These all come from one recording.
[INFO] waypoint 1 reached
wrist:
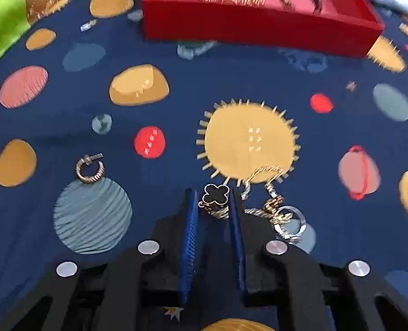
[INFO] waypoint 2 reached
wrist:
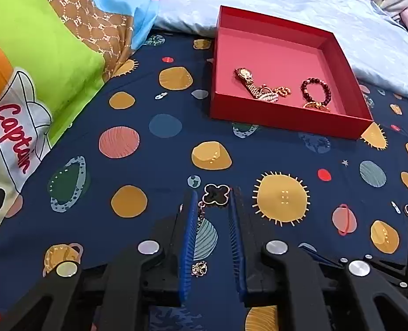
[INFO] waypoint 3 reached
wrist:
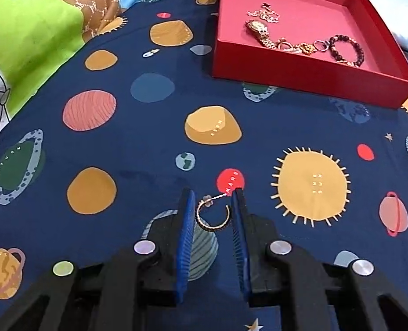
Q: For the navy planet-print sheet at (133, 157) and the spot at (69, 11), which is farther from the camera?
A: The spot at (69, 11)
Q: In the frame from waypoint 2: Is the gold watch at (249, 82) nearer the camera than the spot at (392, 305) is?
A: No
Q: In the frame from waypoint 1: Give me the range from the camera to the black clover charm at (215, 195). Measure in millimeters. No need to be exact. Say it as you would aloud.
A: One hundred forty-three millimetres
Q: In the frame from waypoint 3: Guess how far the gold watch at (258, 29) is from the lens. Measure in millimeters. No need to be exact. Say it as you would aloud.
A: Two hundred eighty-five millimetres
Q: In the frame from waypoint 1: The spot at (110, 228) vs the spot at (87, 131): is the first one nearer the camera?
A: Yes
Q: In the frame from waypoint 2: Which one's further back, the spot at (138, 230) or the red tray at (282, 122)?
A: The red tray at (282, 122)
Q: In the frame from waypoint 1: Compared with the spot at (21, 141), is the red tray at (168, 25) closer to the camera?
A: No
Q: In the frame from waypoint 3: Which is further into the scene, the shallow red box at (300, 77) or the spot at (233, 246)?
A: The shallow red box at (300, 77)
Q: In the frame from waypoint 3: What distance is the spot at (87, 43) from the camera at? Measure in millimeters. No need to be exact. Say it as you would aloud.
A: Two hundred seventy-nine millimetres
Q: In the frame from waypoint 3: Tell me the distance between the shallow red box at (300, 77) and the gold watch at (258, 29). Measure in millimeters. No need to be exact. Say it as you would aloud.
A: Ninety-one millimetres
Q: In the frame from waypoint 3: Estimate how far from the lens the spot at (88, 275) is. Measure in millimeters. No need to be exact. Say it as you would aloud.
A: Seventy millimetres
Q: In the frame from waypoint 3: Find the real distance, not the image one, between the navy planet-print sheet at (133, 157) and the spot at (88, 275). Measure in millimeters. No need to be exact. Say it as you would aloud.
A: One hundred thirty-one millimetres
